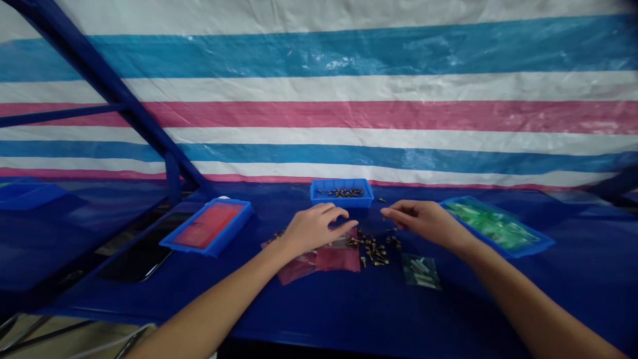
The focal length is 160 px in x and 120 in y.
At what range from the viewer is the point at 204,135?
0.429m

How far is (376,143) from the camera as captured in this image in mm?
416

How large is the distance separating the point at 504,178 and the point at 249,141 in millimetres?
686

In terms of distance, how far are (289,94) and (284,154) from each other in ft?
0.606

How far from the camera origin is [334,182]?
17.48 inches

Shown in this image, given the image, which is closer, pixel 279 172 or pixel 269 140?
pixel 269 140

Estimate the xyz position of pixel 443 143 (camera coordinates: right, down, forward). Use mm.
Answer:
(303, -116, 392)

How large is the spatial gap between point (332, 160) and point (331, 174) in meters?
0.061

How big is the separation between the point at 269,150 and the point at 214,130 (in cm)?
14.7

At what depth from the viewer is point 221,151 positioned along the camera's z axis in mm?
458

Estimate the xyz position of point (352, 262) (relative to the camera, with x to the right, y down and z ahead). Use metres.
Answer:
(0.058, 0.191, 0.275)

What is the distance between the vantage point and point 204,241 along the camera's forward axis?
0.300m

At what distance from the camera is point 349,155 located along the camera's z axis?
0.448m

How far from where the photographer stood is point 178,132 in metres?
0.425

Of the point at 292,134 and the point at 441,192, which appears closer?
the point at 292,134

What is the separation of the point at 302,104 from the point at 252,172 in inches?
11.51

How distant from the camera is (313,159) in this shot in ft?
1.541

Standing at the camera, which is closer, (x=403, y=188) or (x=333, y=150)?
(x=333, y=150)

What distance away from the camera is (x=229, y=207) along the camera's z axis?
0.365 meters

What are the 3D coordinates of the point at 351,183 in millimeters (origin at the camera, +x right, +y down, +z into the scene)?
(89, 15, 442)

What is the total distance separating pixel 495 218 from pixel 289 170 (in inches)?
20.01
